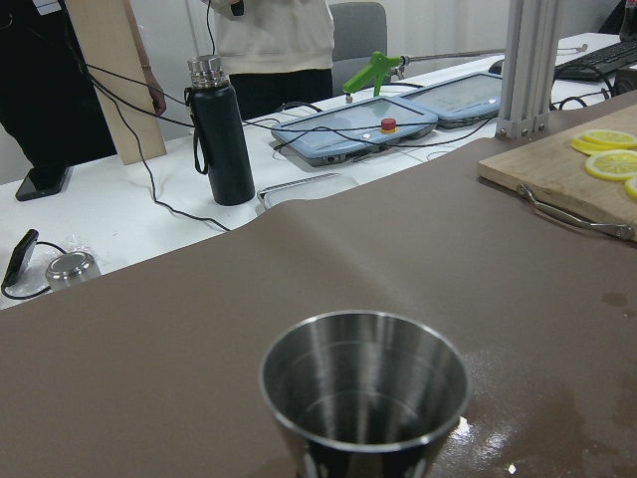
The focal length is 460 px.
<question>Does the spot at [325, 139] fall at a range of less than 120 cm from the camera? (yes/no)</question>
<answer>Yes.</answer>
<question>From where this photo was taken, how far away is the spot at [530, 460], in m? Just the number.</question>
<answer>0.240</answer>
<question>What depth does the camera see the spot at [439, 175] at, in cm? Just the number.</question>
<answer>53.8</answer>
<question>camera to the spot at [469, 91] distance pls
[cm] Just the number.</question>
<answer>107.9</answer>
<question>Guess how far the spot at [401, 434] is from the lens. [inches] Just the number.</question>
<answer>8.0</answer>
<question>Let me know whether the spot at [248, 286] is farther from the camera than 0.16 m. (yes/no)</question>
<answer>Yes.</answer>
